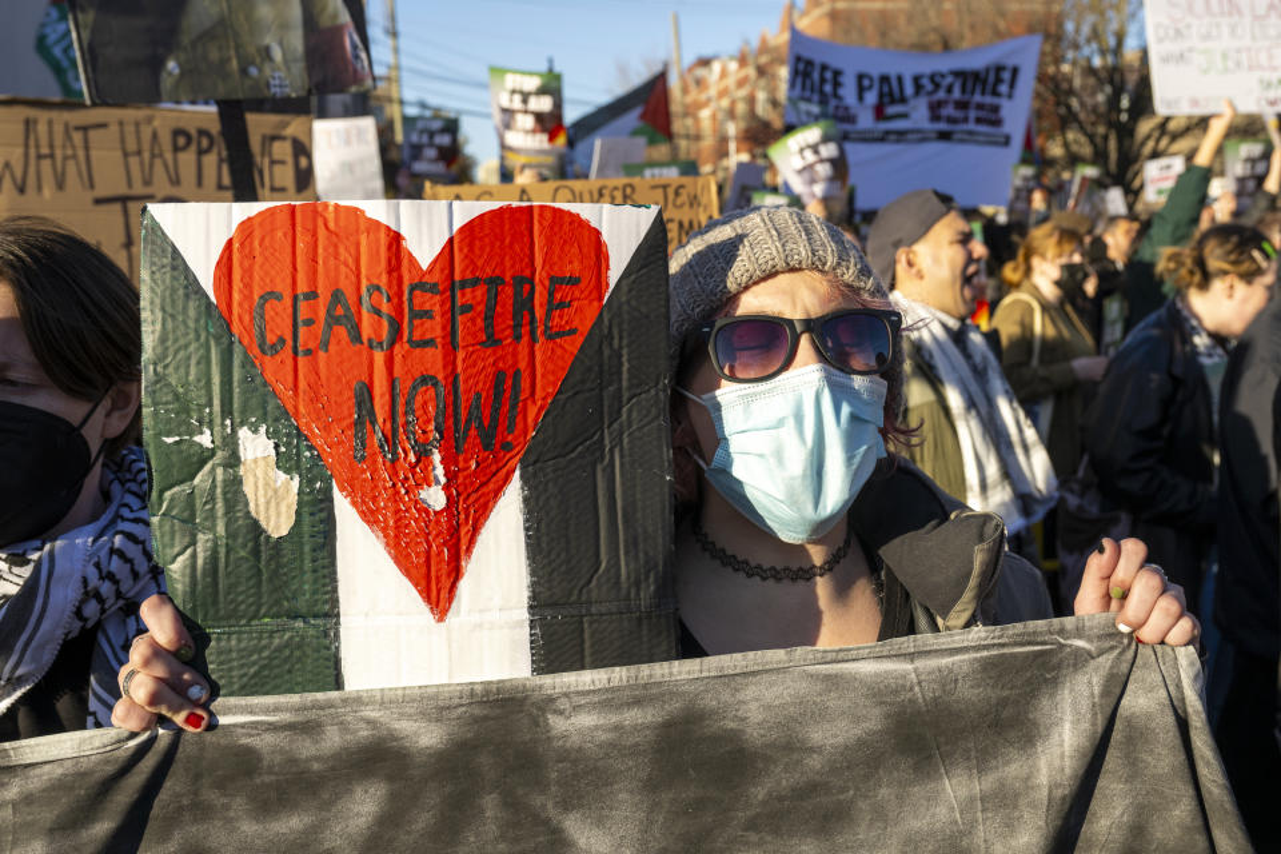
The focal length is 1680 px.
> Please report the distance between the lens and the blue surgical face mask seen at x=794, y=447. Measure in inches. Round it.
roughly 51 in
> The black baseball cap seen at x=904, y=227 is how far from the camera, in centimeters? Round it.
roughly 266 cm
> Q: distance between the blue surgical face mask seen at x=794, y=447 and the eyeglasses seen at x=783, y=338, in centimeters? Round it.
roughly 8 cm
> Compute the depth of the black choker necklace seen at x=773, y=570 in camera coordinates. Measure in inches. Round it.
roughly 53 in
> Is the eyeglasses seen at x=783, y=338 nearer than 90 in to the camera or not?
yep
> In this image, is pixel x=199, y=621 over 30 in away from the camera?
yep
